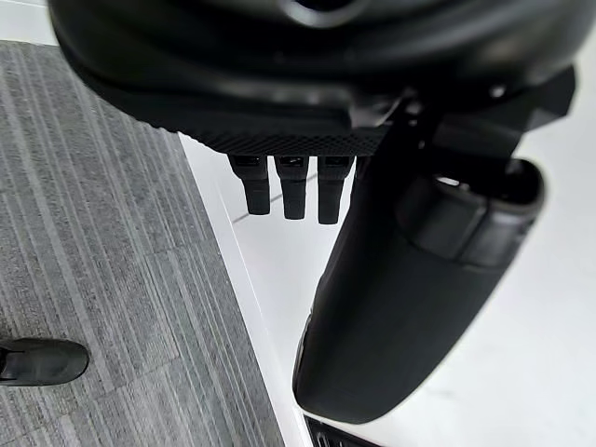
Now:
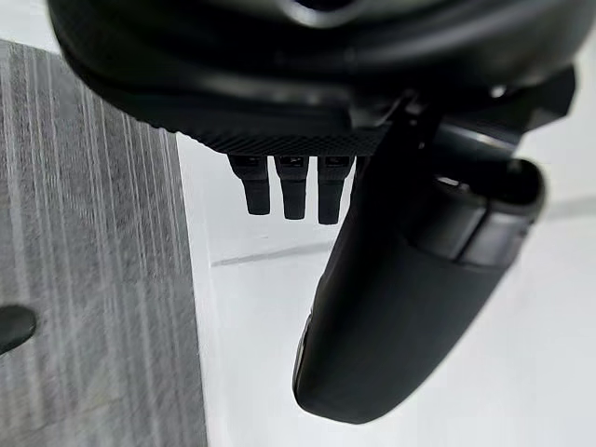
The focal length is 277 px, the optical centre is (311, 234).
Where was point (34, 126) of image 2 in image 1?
[37, 118]
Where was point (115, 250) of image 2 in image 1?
[140, 225]
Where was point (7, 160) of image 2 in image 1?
[21, 154]
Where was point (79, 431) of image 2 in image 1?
[148, 391]
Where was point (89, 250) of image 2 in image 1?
[117, 228]
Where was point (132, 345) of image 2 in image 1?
[177, 309]
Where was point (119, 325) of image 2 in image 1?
[161, 292]
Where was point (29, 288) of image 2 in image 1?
[71, 269]
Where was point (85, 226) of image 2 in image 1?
[107, 206]
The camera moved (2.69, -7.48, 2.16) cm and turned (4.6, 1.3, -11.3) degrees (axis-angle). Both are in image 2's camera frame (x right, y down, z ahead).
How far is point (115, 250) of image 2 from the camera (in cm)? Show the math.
Match in image 1: (140, 225)
Lens distortion: small
With the camera's turn undone = (140, 225) rotated by (-4.6, -1.3, 11.3) degrees = (135, 213)
Disparity in y = 213 - 250 = -37 px
Pixels from centre = 213 - 234 = -21 px
Depth = (focal length * move down - pixels from centre * move ahead) / disparity = (277 * (-7.48) - (-21) * 2.16) / (-37) = (-2071.96 - (-45.36)) / (-37) = -2026.6 / (-37) = 54.8 cm
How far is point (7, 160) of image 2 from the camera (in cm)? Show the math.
Match in image 1: (21, 154)
Lens distortion: small
With the camera's turn undone = (21, 154) rotated by (-4.6, -1.3, 11.3) degrees = (35, 121)
Disparity in y = 121 - 160 = -39 px
Pixels from centre = 121 - 234 = -113 px
Depth = (focal length * move down - pixels from centre * move ahead) / disparity = (277 * (-7.48) - (-113) * 2.16) / (-39) = (-2071.96 - (-244.08)) / (-39) = -1827.88 / (-39) = 46.9 cm
